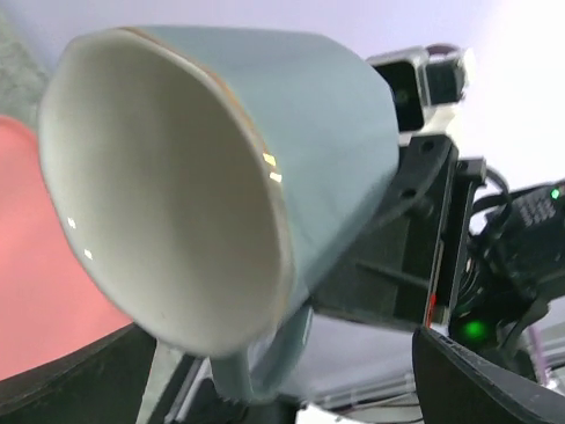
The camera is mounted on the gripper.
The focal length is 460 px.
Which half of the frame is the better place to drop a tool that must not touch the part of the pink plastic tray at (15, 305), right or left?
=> Right.
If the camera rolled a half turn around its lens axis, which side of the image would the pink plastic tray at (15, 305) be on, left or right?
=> Right.
